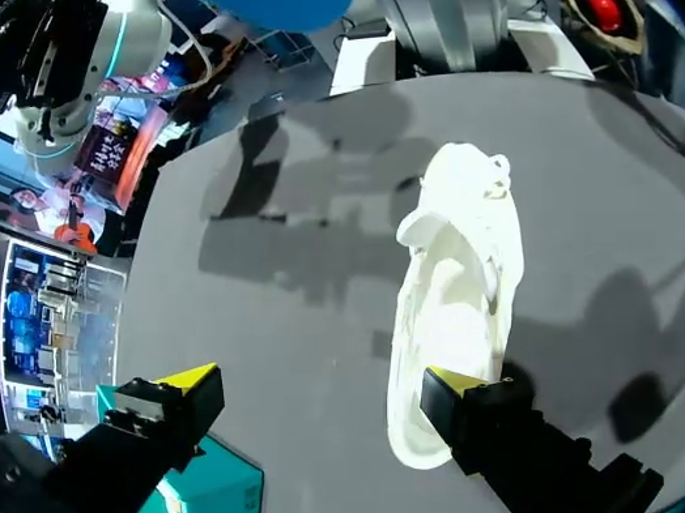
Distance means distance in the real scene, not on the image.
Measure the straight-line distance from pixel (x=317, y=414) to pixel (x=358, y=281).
167 mm.
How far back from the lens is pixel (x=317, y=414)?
288 mm.
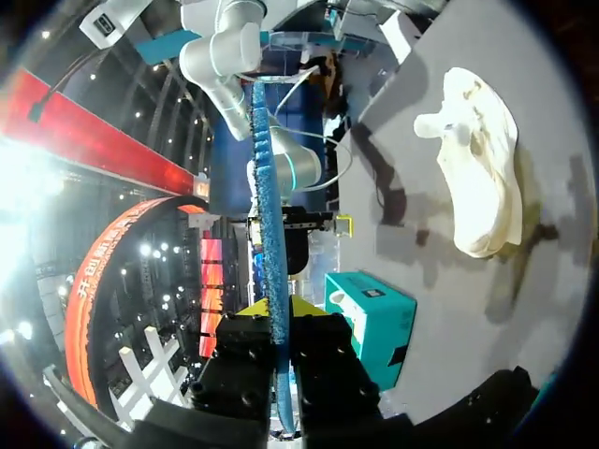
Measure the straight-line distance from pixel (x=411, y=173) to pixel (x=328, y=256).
3978 mm.
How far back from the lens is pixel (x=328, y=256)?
4263 mm.
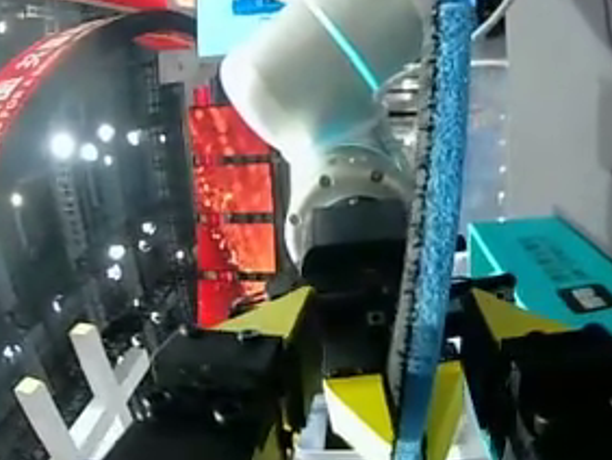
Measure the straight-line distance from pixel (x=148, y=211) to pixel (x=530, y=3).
6926 mm.
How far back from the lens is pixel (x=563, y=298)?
409 mm.
